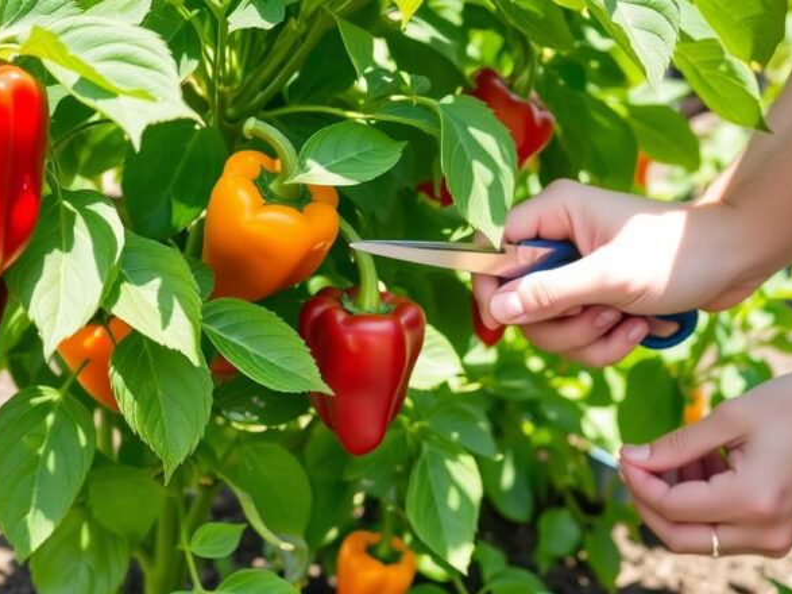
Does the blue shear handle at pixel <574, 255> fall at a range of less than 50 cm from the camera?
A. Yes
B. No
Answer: B
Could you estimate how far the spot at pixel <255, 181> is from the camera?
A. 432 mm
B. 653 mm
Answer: B
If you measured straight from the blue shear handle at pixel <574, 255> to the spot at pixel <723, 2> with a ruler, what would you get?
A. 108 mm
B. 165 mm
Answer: B
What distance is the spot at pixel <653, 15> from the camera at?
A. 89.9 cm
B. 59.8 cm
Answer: B
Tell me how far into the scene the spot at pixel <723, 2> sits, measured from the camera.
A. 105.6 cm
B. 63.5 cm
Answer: B
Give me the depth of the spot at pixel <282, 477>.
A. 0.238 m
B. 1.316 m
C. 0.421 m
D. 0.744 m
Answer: D
